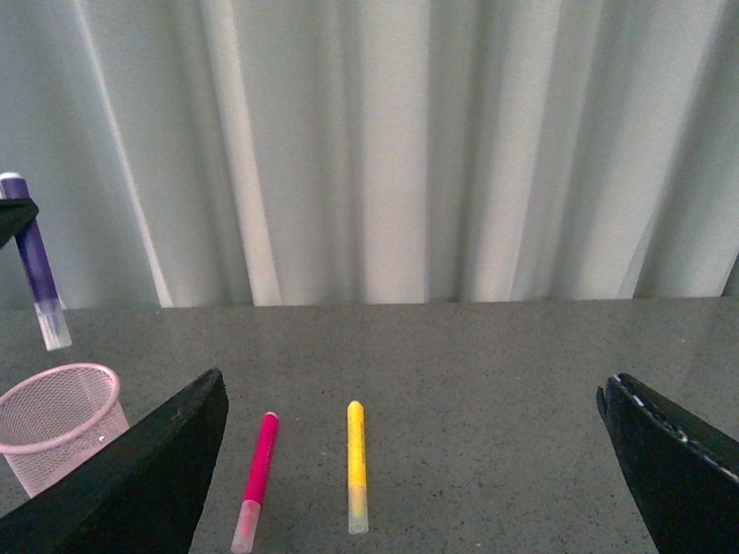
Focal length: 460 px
(1) Tell me the along-axis distance from the gripper's tips to the pink cup at [58, 421]. Measure in inches. Return JSON.
Solution: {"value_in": 7.3}
(2) Side of the pink pen at [256, 465] with respect to the end effector: left or right? Return JSON.
Solution: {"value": "left"}
(3) How far must I push the gripper forward so the fingertips line up with the pink pen at [256, 465], in inches? Return JSON.
Solution: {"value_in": 7.5}
(4) what in-plane offset gets the end effector aligned with the pink cup at [58, 421] in the wrist cam view
Measure in inches. Return JSON. Count right and up as positive.
Solution: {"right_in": -10.3, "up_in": -8.4}
(5) What is the up/down distance the TCP must travel in the tool frame to align with the pink pen at [256, 465], in inches? Return JSON. Use signs: + is up.
Solution: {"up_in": -10.6}
